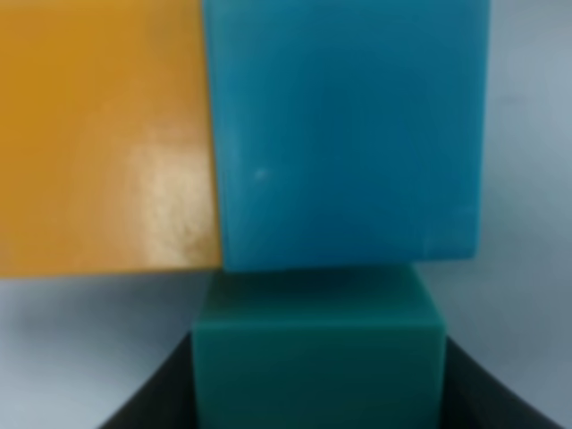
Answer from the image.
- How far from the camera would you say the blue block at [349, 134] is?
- Around 88 millimeters
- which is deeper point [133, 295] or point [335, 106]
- Point [133, 295]
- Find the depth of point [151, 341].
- Around 148 millimeters
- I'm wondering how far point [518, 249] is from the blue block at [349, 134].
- Around 70 millimeters
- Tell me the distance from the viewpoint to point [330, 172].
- Around 89 millimeters
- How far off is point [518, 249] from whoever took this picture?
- Around 135 millimeters
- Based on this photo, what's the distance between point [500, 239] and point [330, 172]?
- Around 65 millimeters
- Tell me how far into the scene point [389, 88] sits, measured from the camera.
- Around 87 millimeters
